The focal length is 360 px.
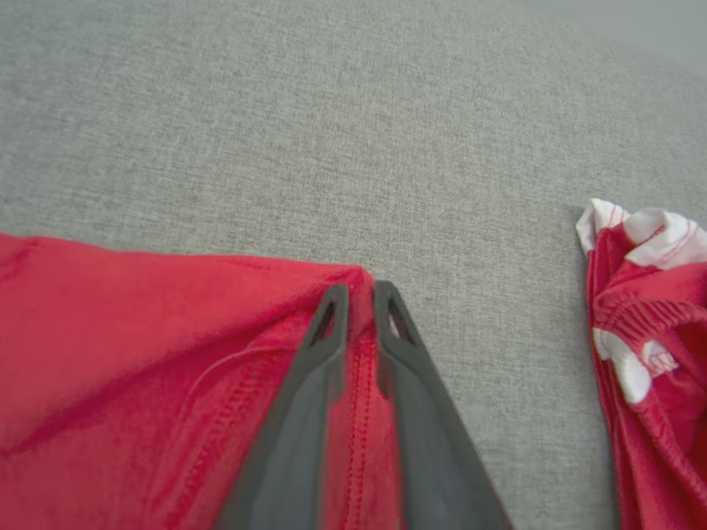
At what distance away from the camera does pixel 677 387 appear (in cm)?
12.6

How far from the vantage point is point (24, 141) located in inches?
4.57

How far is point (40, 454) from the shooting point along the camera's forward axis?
0.088 m

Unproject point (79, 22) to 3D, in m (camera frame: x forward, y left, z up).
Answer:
(0.136, 0.108, 0.096)

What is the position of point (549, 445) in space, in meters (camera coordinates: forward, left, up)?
(0.127, -0.069, -0.063)

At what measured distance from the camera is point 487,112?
172 millimetres

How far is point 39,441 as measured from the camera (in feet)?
0.290

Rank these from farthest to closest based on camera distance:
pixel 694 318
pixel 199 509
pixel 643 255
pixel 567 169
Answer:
pixel 567 169 → pixel 643 255 → pixel 694 318 → pixel 199 509

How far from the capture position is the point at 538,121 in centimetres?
17.9

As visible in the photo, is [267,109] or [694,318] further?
[267,109]

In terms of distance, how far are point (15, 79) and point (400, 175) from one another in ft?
0.476

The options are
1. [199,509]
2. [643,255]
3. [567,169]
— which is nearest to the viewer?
[199,509]

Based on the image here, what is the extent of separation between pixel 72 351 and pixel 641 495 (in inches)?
7.05

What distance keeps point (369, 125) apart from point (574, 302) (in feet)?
0.364

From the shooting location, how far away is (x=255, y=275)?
11.1 cm

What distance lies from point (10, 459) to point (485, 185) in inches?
7.05

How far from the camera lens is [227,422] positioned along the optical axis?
0.097m

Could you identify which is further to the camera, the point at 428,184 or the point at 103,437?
the point at 428,184

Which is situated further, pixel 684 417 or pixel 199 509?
pixel 684 417

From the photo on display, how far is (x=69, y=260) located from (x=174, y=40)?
9.9cm

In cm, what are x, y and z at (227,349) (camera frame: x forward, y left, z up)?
(10.4, 3.6, -2.4)

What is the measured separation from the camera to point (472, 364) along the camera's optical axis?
129 mm

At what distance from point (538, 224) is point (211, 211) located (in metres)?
0.132
